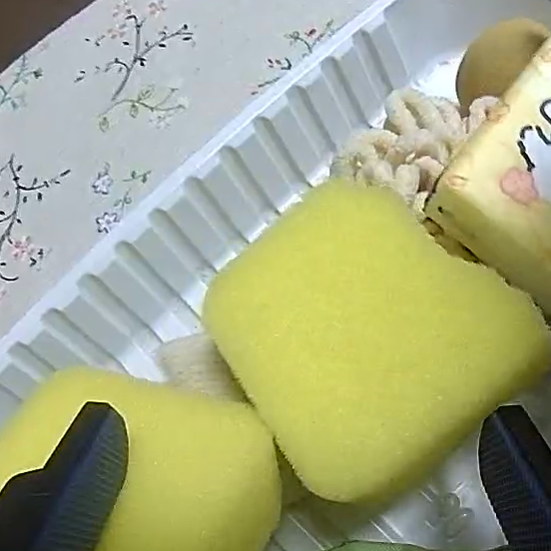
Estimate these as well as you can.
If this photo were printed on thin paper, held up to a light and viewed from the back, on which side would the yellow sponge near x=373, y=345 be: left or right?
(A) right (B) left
B

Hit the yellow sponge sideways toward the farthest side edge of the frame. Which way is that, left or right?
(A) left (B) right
A

